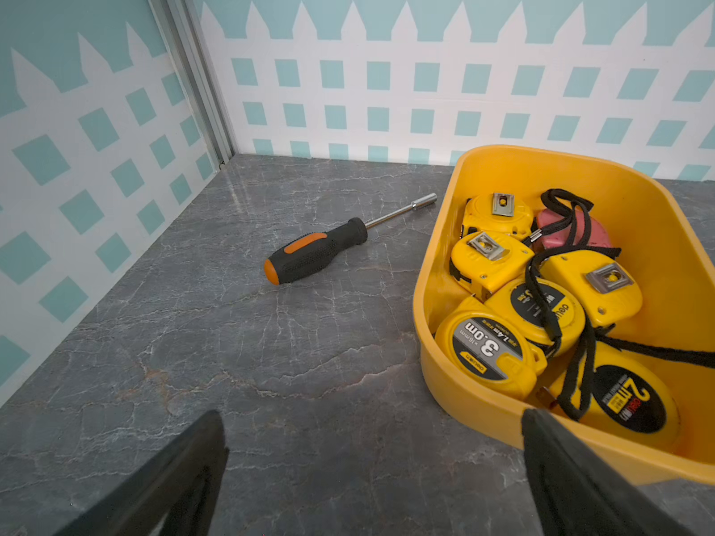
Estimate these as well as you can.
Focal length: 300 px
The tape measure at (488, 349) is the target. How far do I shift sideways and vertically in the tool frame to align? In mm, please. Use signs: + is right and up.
(71, -35)
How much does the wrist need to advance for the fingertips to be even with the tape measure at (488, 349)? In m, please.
0.073
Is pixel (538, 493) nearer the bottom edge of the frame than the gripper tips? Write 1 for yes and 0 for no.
1
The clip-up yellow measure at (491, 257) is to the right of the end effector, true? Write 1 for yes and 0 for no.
1
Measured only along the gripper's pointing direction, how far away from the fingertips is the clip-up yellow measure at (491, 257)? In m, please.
0.150
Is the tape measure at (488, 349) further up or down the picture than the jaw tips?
up
